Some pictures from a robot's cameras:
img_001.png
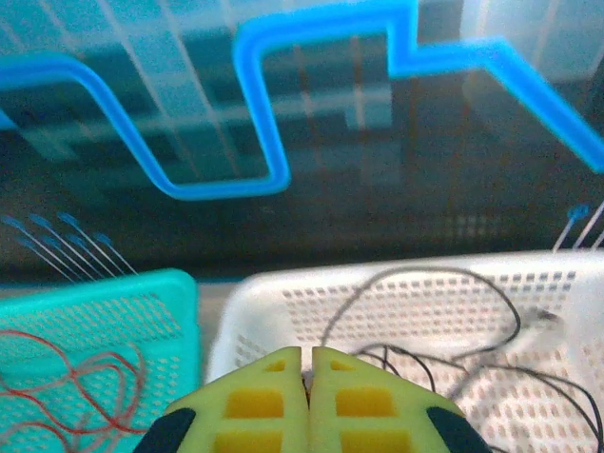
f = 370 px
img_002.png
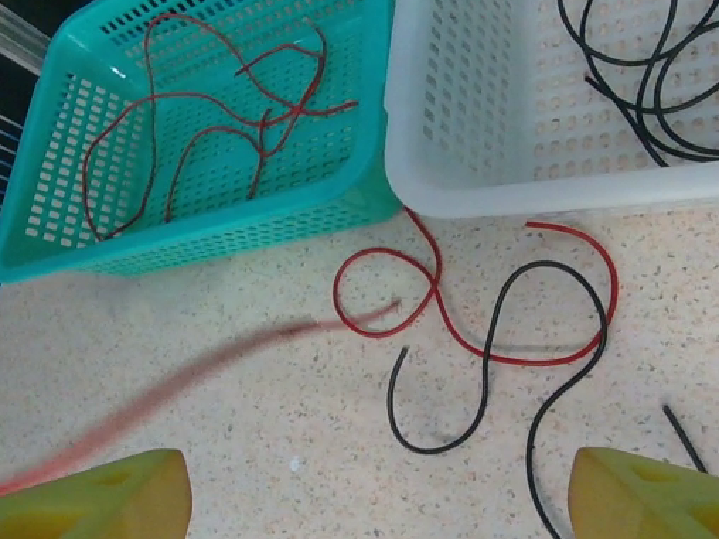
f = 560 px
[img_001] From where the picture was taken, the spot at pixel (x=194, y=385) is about 292 millimetres away.
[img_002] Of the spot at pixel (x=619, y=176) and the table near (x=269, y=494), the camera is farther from the table near (x=269, y=494).
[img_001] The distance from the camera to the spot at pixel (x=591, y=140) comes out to 278 millimetres.
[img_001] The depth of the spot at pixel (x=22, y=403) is 413 millimetres.
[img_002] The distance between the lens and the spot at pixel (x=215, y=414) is 411 millimetres.
